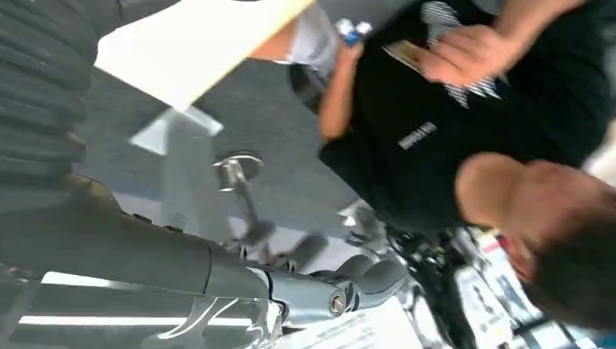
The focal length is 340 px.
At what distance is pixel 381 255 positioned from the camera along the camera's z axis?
170.0 cm

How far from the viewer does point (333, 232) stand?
4.153 m

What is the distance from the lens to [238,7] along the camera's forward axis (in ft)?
1.349

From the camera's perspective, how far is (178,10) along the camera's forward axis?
384mm

